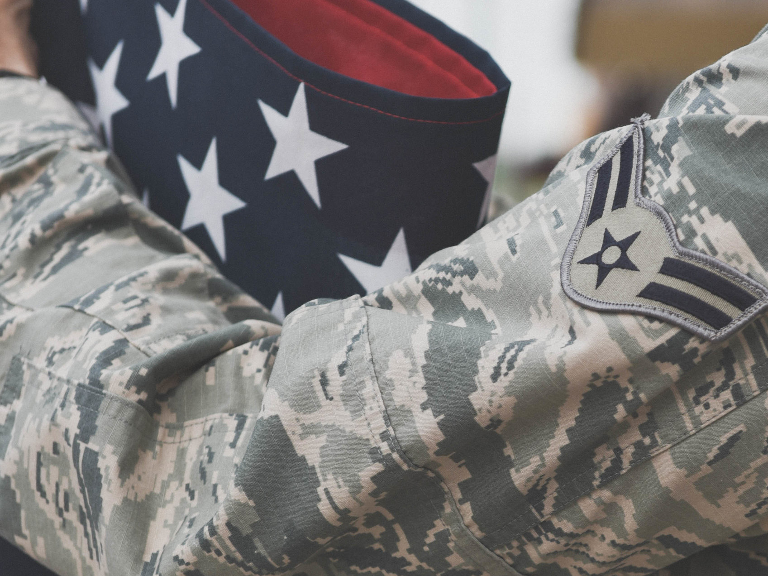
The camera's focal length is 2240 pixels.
What's the distance from my viewpoint to the rank insignia patch? Answer in a sentence.
The range from the camera to the rank insignia patch is 98.6 cm.

Estimate the true distance between the white star on flag at (297, 144) and the rank insignia patch at (651, 257). Answer in a sentence.
The distance separating the white star on flag at (297, 144) and the rank insignia patch at (651, 257) is roughly 27.7 cm.

how long the white star on flag at (297, 144) is? Answer in a sentence.
The length of the white star on flag at (297, 144) is about 6.4 cm.

